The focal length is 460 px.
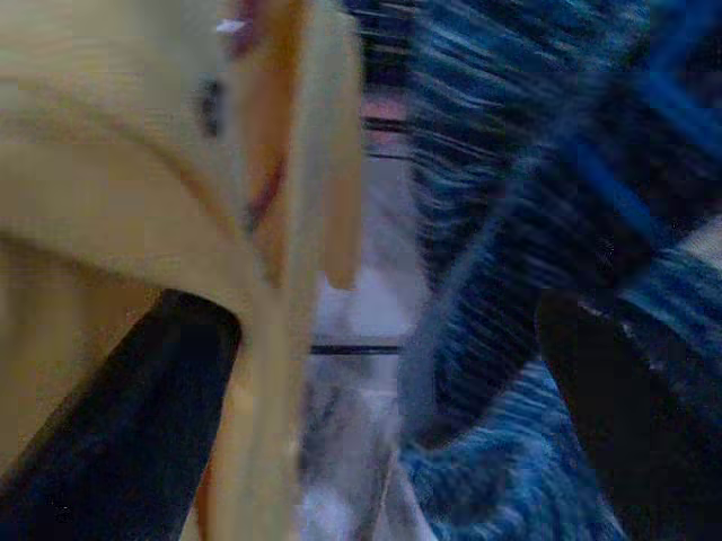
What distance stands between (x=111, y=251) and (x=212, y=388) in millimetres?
29

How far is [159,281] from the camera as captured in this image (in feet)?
0.239

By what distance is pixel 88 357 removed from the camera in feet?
0.254

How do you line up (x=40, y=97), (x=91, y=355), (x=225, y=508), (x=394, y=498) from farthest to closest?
1. (x=394, y=498)
2. (x=225, y=508)
3. (x=91, y=355)
4. (x=40, y=97)

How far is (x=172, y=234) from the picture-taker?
0.233 feet

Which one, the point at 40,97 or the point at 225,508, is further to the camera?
the point at 225,508

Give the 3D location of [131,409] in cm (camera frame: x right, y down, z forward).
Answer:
(-3.1, 1.9, 6.0)

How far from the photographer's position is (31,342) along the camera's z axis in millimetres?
72

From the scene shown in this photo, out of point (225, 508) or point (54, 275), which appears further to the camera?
point (225, 508)

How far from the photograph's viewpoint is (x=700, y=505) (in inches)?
2.36

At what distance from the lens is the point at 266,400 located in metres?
0.103

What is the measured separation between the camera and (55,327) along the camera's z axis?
0.241ft

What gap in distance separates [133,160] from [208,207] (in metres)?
0.014

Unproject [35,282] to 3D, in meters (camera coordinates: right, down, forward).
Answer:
(-0.050, 0.002, 0.069)

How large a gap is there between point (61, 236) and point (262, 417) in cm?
5.8

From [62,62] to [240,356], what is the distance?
58 millimetres

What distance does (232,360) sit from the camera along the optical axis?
0.086 meters

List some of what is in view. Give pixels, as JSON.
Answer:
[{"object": "plaid shirt", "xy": [531, 204]}]
